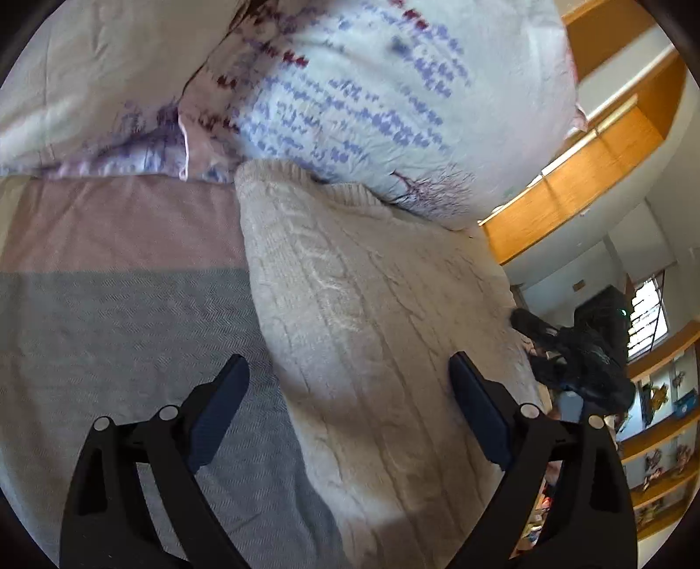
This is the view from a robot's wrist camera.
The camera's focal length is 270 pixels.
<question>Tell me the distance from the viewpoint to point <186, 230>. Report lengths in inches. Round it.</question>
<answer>5 in</answer>
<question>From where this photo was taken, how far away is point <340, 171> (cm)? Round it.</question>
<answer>20 cm</answer>
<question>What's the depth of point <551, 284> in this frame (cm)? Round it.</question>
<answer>181 cm</answer>
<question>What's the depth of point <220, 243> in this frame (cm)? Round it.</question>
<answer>14 cm</answer>
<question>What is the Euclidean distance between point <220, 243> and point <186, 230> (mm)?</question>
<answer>22 mm</answer>
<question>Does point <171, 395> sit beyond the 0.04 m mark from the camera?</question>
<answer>yes</answer>
